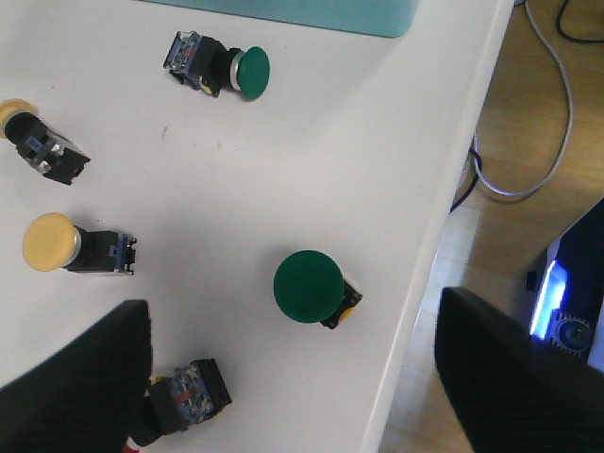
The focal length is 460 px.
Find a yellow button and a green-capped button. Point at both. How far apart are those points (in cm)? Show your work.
Yellow button: at (49, 240), depth ≈ 29.6 cm
Green-capped button: at (309, 280), depth ≈ 24.3 cm
Difference in the image plane ≈ 16.5 cm
Depth difference = 29.6 - 24.3 = 5.3 cm
Distance = √(difference in the image plane² + depth difference²) = √(16.5² + 5.3²) = 17.3 cm
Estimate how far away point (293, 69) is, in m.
0.363
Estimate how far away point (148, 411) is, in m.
0.299
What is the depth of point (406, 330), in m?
0.300
